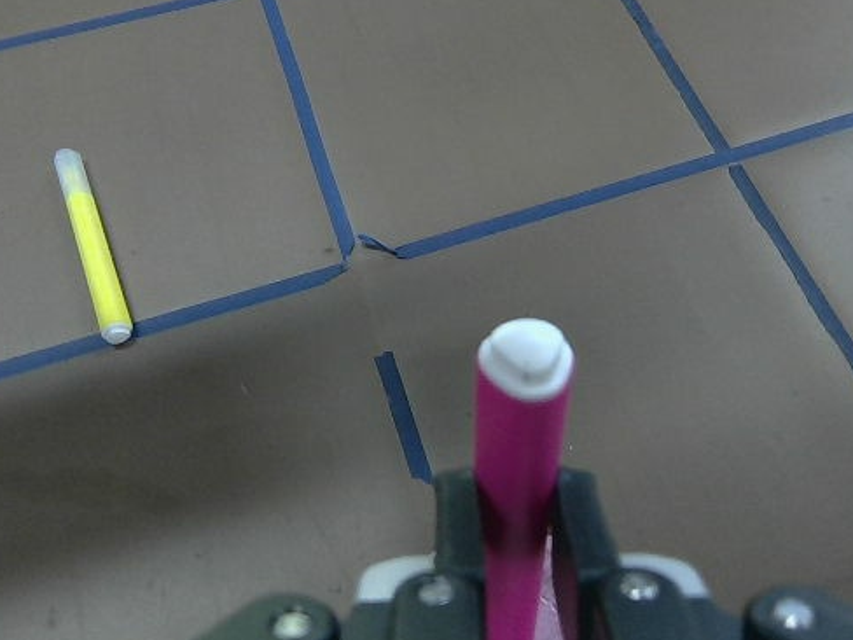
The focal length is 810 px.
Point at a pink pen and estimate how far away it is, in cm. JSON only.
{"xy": [527, 362], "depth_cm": 12.7}
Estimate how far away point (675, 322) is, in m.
0.446
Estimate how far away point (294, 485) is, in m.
0.399
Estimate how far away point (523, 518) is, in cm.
14.6
